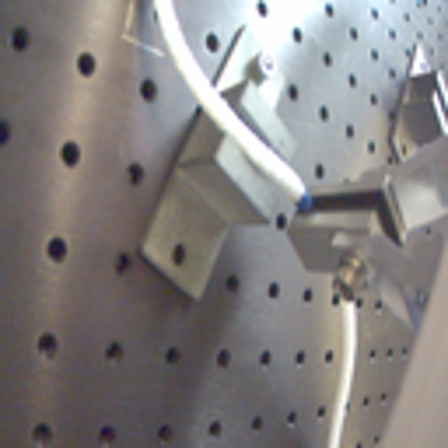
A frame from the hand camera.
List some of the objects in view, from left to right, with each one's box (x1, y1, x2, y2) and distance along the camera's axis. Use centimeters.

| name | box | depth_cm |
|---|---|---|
| metal angle bracket | [144, 32, 298, 301] | 13.3 |
| metal angle bracket | [392, 46, 448, 161] | 23.6 |

